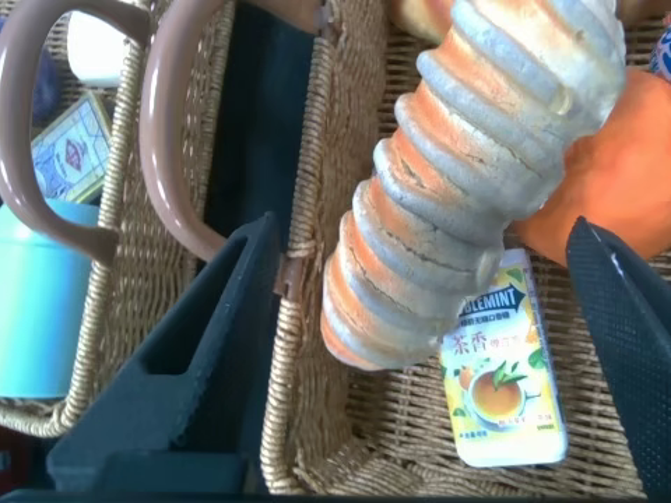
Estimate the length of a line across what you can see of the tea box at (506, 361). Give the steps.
Physical size: about 4.0 cm
Endpoints: (442, 374), (548, 353)
Apparent size = sqrt((548 - 442)^2 + (374 - 353)^2) = 108 px
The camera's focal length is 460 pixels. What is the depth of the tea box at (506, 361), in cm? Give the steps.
Depth = focal length * physical size / apparent size = 460 * 4.0 / 108 = 17.0 cm
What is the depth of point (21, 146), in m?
0.165
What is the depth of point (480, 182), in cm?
12.7
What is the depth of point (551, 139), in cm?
12.0
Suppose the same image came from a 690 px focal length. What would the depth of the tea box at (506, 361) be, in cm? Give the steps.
Depth = focal length * physical size / apparent size = 690 * 4.0 / 108 = 25.6 cm
